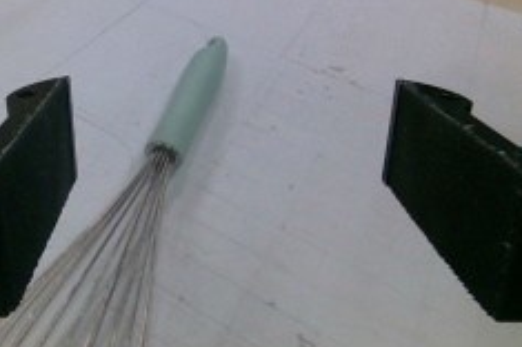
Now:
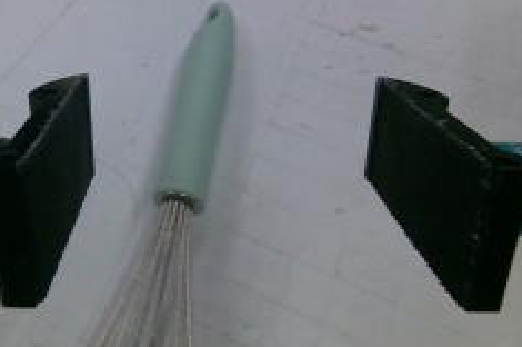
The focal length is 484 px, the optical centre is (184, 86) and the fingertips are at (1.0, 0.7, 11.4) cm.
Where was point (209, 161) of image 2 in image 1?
[192, 136]
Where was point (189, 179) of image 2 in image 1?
[174, 137]
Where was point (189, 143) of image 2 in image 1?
[178, 116]
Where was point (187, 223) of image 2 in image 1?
[168, 171]
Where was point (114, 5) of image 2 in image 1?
[136, 35]
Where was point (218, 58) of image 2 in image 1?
[210, 70]
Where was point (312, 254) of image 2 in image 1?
[264, 212]
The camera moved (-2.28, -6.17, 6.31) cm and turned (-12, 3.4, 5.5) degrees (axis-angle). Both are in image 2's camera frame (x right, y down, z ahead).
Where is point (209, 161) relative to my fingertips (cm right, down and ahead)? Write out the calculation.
In image 1: (192, 136)
Lens distortion: small
Corrected for the turn = (192, 136) rotated by (12, -3.4, -5.5) degrees = (163, 35)
Shift in y = 35 - 161 = -126 px
Pixels from centre = 35 - 86 = -51 px
Depth = (focal length · move down - pixels from centre · move ahead) / shift = (484 · (-6.17) - (-51) · 6.31) / (-126) = (-2986.28 - (-321.81)) / (-126) = -2664.47 / (-126) = 21.1 cm
Right of the camera = (x - centre x) · depth / focal length = (209 - 184) · 21.1 / 484 = 1.1 cm
Down from the camera = (y - centre y) · depth / focal length = (161 - 86) · 21.1 / 484 = 3.3 cm
Offset = (right, down, depth) - fingertips = (1.1, 3.3, 21.1) - (1.0, 0.7, 11.4) = (0.1, 2.6, 9.7) cm
Between the fingers? no
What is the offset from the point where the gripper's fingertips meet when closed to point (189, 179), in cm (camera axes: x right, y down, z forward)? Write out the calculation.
In image 1: (174, 137)
Lens distortion: small
Corrected for the turn = (174, 137) rotated by (12, -3.4, -5.5) degrees = (145, 38)
Shift in y = 38 - 179 = -141 px
Pixels from centre = 38 - 86 = -48 px
Depth = (focal length · move down - pixels from centre · move ahead) / shift = (484 · (-6.17) - (-48) · 6.31) / (-141) = (-2986.28 - (-302.88)) / (-141) = -2683.4 / (-141) = 19.0 cm
Right of the camera = (x - centre x) · depth / focal length = (189 - 184) · 19.0 / 484 = 0.2 cm
Down from the camera = (y - centre y) · depth / focal length = (179 - 86) · 19.0 / 484 = 3.7 cm
Offset = (right, down, depth) - fingertips = (0.2, 3.7, 19.0) - (1.0, 0.7, 11.4) = (-0.8, 3.0, 7.6) cm
Between the fingers? no
